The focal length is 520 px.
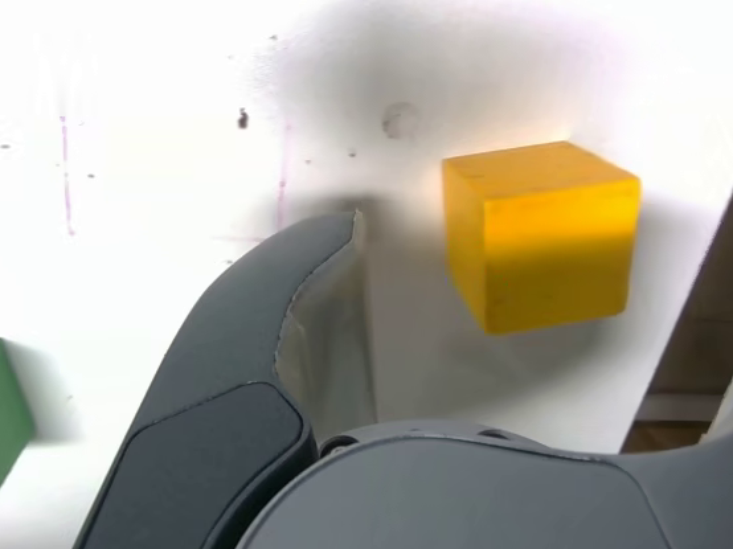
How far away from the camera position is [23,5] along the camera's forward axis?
12.7cm

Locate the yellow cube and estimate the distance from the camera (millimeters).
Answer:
(541, 230), 132 millimeters

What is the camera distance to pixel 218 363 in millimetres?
80

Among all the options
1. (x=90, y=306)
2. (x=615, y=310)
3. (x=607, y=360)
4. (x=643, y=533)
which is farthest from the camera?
(x=607, y=360)

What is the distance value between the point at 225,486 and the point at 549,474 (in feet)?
0.124

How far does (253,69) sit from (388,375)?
4.53 inches

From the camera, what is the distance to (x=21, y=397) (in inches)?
6.94

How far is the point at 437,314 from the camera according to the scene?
18.5 centimetres

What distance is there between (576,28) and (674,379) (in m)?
1.274

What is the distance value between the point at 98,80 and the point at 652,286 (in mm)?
195

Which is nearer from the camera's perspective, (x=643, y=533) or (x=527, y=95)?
(x=643, y=533)

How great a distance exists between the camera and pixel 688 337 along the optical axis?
3.755 ft

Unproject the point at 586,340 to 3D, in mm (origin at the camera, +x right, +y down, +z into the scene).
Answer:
(85, 25, 200)

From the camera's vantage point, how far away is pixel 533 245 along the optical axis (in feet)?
0.438

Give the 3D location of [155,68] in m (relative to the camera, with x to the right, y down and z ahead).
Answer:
(-0.057, -0.056, 0.137)

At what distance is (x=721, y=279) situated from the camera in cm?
108.3

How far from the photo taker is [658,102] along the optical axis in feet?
0.525

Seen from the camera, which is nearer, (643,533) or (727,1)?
(643,533)
